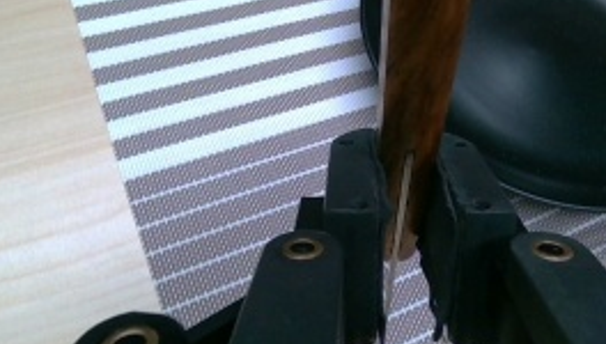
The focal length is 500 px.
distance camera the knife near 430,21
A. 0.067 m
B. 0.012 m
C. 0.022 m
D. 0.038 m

A.

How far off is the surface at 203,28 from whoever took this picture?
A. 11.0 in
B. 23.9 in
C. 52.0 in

A.

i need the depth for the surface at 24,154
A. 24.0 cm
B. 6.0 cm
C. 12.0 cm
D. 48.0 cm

A.

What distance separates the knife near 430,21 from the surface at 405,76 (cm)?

1.1 cm

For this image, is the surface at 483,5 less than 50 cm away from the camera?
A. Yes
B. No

A.

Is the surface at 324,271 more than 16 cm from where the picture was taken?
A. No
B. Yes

A.

